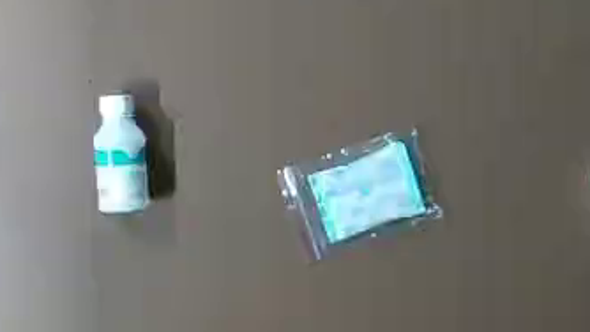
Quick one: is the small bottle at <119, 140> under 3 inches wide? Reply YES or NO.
YES
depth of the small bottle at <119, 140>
The camera sees the small bottle at <119, 140> at a depth of 0.575 meters.
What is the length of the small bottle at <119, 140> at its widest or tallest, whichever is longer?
From one end to the other, the small bottle at <119, 140> is roughly 0.100 meters.
